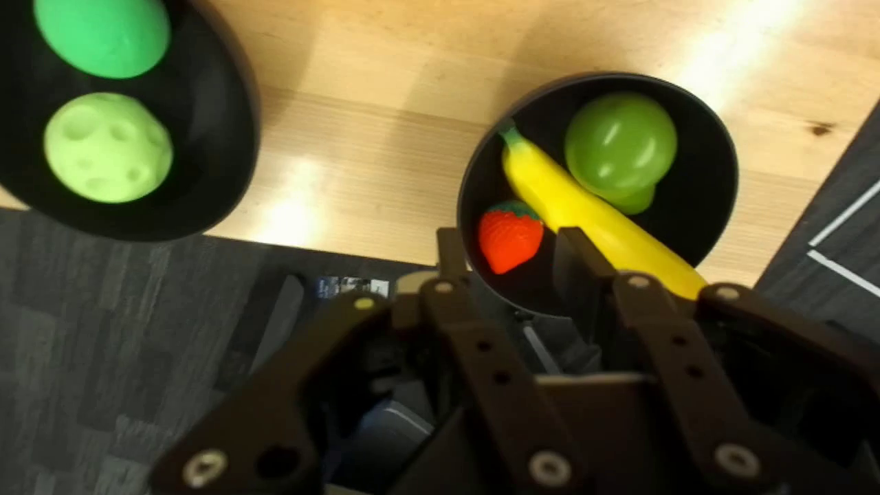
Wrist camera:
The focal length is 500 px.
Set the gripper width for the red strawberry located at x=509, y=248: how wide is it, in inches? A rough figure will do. 2 in
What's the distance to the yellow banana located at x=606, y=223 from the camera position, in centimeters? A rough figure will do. 32 cm
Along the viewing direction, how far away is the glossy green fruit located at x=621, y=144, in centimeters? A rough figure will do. 30 cm
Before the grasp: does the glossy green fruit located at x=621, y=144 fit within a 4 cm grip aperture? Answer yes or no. no
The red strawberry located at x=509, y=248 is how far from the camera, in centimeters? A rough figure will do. 34 cm
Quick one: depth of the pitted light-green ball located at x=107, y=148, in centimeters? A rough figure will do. 29 cm
